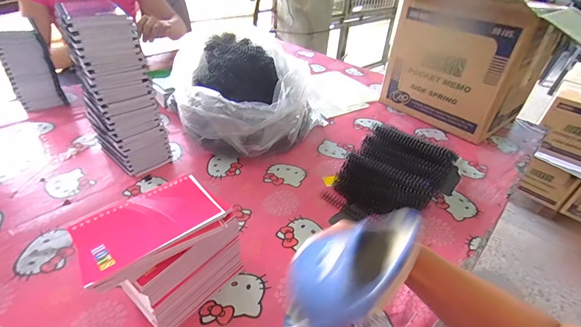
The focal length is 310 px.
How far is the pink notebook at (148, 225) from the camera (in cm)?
32.7
